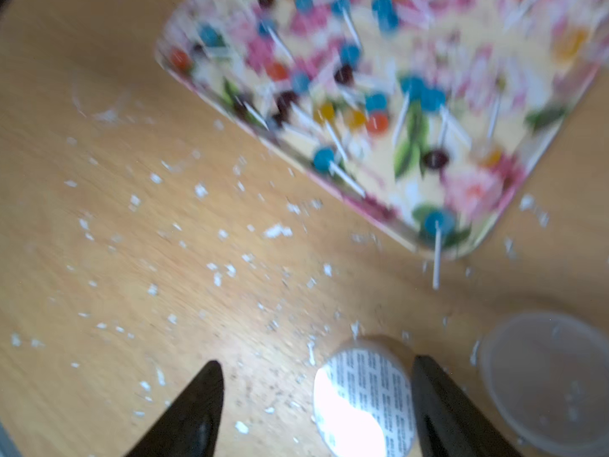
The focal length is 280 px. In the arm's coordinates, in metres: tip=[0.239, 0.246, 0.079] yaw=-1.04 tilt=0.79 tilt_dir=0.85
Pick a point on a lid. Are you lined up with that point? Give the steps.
Lid: pixel (366, 404)
Spot straight below the gripper: (350, 345)
Error right in the picture ≈ 0.008 m
Error up in the picture ≈ -0.027 m
Picture right, in the arm's axes = (cos(yaw), sin(yaw)) = (cos(-1.04), sin(-1.04)) = (0.506, -0.862)
Picture up, in the arm's axes = (-sin(yaw), cos(yaw)) = (0.862, 0.506)
Move = error right · picture right + error up · picture up = 0.008 · (0.506, -0.862) + (-0.027) · (0.862, 0.506) = (-0.019, -0.021) m
Goal = tip + move = (0.239, 0.246) + (-0.019, -0.021) = (0.220, 0.225) m
Distance to move = √((-0.019)² + (-0.021)²) = 0.028 m
Lined up (within 0.02 m)? 0.028 ≥ 0.02, so no
